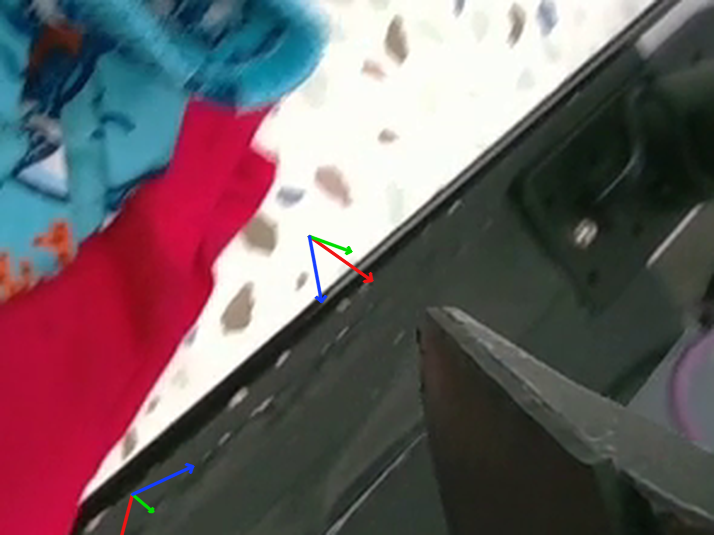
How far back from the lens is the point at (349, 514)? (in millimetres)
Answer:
Roughly 360 millimetres.
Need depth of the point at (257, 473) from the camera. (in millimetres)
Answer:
Roughly 343 millimetres.
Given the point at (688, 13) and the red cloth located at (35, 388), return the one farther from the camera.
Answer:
The point at (688, 13).
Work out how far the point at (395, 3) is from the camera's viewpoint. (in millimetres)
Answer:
Roughly 408 millimetres.
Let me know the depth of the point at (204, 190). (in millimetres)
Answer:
Roughly 310 millimetres.
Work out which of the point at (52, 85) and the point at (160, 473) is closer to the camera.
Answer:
The point at (52, 85).
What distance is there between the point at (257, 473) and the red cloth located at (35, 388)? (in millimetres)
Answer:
Roughly 93 millimetres.
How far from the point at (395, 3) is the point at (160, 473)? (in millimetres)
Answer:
Roughly 220 millimetres.
